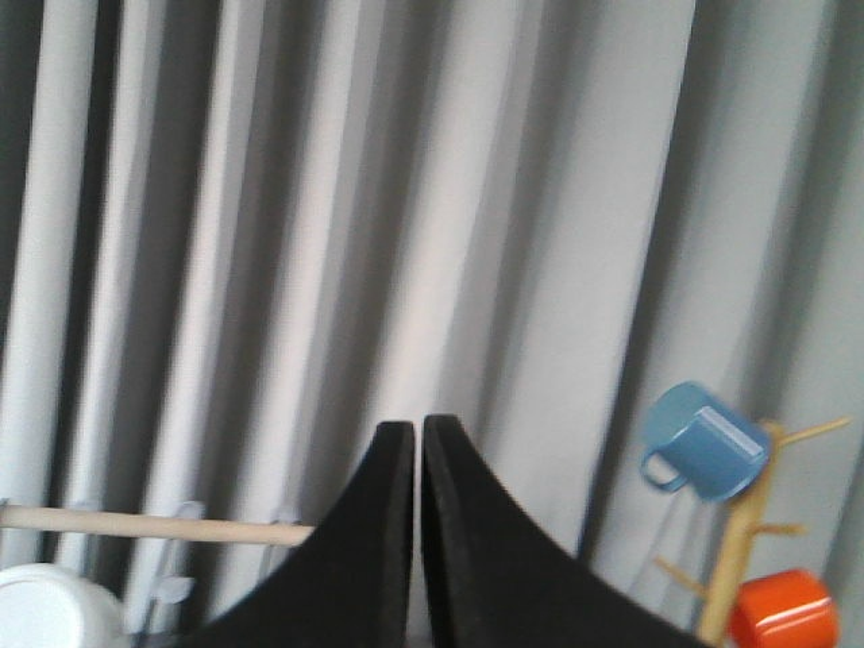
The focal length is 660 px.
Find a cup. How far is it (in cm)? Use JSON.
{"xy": [716, 451], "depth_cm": 54.2}
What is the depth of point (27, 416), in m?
0.524
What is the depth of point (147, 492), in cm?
56.5
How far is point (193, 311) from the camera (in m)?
0.531
